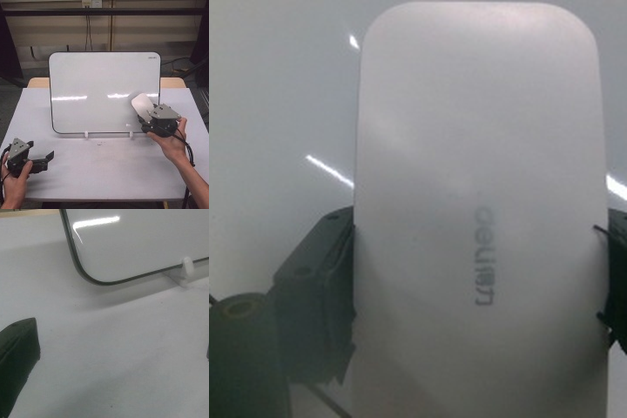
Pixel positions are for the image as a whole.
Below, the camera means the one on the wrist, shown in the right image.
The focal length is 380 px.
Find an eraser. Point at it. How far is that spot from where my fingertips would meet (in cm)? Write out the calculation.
Where the fingertips would meet: pixel (471, 230), depth ≈ 11.2 cm
Eraser: pixel (478, 175), depth ≈ 8.8 cm
Ahead = object depth - fingertip depth = 8.8 - 11.2 = -2.4 cm
Right of the fingertips ≈ 0.0 cm
Down from the fingertips ≈ -1.4 cm
Total distance = √(ahead² + right² + down²) = √((-2.4)² + 0.0² + (-1.4)²) = 2.8 cm
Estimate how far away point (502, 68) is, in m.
0.091
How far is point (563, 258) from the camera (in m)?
0.087
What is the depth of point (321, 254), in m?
0.075
